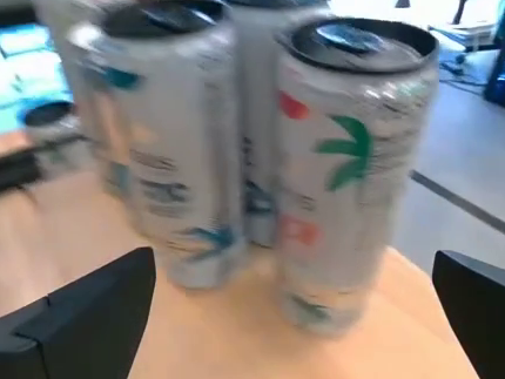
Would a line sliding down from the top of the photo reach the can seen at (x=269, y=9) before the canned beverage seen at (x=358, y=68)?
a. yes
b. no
a. yes
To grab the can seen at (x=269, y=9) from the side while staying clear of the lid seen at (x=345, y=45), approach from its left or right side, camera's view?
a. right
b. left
b. left
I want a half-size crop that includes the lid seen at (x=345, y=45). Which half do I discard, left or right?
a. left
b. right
a. left
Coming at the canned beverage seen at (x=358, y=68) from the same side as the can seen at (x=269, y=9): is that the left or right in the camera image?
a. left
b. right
a. left
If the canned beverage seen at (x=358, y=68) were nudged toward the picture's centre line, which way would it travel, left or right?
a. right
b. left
b. left
